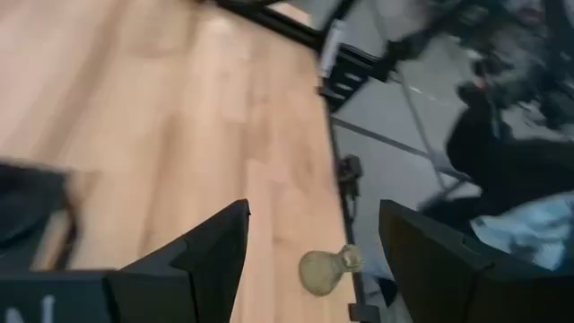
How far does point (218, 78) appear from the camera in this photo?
0.583 metres

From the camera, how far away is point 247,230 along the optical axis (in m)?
0.105

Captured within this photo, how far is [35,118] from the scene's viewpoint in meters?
0.376

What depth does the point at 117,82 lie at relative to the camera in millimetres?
465

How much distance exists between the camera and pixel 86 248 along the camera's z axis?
13.11 inches

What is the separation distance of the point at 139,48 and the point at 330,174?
1.420 ft

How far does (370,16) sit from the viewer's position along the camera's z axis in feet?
10.751

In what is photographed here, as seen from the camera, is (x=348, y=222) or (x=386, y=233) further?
(x=348, y=222)

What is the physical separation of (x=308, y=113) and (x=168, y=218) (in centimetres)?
39.2

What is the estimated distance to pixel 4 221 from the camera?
195mm

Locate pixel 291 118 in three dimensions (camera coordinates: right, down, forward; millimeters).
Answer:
(4, -98, 629)

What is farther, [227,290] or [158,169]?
[158,169]

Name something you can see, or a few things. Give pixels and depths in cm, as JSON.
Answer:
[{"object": "squat olive-gold holder", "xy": [325, 270], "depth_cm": 43.2}, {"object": "wooden table", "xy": [180, 135], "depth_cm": 47.2}]

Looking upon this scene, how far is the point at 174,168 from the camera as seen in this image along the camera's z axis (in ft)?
1.435

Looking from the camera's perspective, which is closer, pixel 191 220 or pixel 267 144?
pixel 191 220

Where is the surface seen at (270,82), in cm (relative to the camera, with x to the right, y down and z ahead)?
(-4.3, -18.6, 65.8)

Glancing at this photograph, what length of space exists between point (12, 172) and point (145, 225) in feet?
0.603
